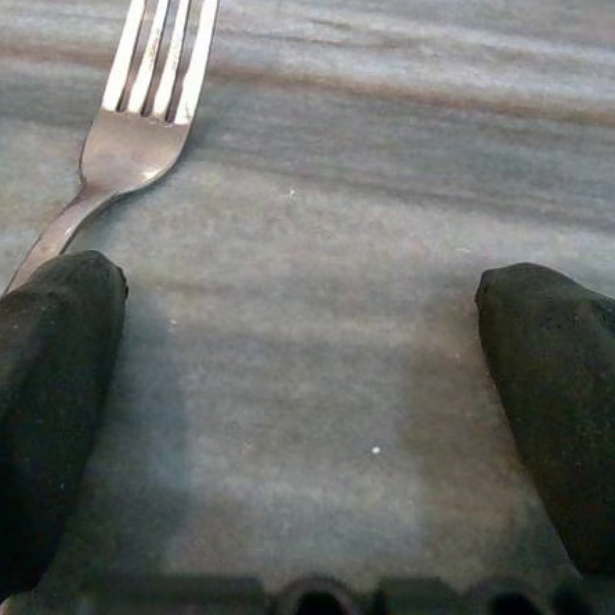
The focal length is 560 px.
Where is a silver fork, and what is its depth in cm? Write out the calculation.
Position in the image: (136, 138)
Edges: (97, 114), (181, 149)
Apparent span = sqrt((181 - 97)^2 + (149 - 114)^2) = 91 px
Physical span: about 2.0 cm
Distance from the camera = focal length * physical span / apparent span = 560 * 2.0 / 91 = 12.3 cm
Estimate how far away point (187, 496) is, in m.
0.083
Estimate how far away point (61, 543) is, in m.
0.078
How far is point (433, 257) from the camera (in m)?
0.108
